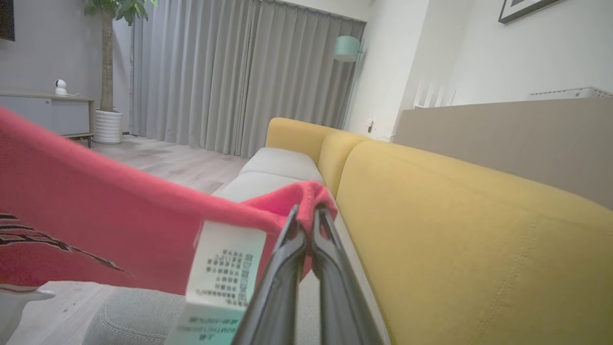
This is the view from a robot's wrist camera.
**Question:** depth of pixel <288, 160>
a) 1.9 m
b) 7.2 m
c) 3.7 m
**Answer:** a

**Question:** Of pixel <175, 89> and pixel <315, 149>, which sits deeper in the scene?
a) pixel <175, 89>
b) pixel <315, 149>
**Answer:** a

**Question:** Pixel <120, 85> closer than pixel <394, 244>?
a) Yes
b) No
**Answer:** b

